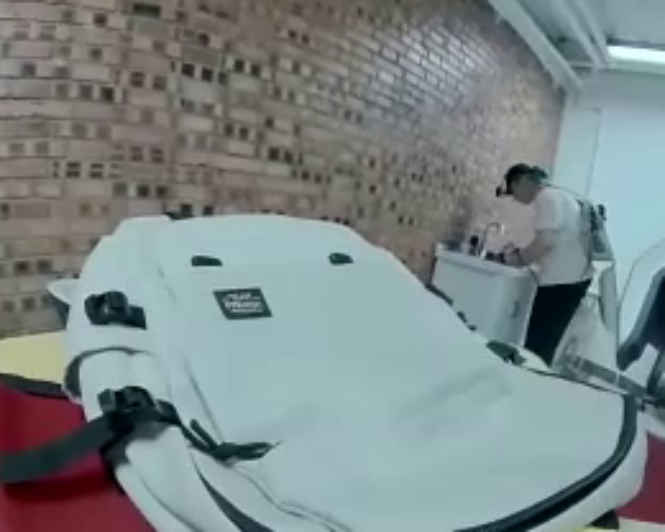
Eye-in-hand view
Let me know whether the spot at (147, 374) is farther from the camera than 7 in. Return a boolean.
True
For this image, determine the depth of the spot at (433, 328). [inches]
13.9 in.
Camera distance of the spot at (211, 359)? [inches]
9.5 in.
